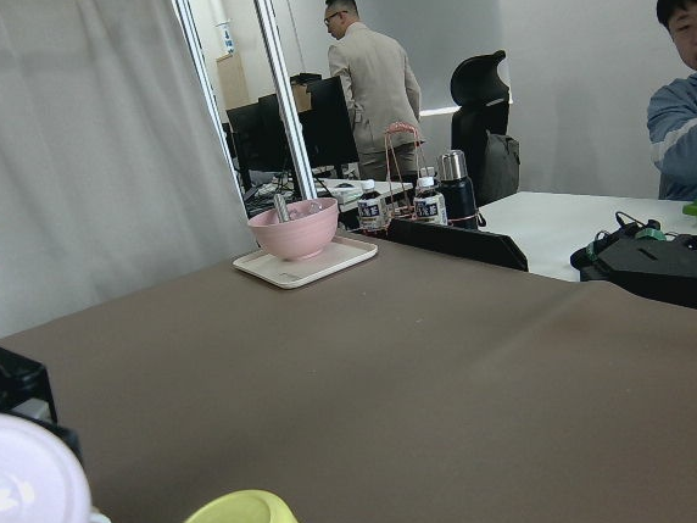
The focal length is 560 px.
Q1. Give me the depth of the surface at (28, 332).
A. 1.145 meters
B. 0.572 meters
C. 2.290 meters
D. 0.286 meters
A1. A. 1.145 meters

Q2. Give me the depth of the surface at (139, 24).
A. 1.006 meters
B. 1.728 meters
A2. B. 1.728 meters

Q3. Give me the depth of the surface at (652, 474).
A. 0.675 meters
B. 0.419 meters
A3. B. 0.419 meters

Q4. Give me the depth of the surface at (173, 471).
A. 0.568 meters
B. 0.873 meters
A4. A. 0.568 meters

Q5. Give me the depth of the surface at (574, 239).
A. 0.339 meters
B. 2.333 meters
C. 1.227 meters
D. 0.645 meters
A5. C. 1.227 meters

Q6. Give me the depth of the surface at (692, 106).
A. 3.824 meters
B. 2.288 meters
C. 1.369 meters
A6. C. 1.369 meters

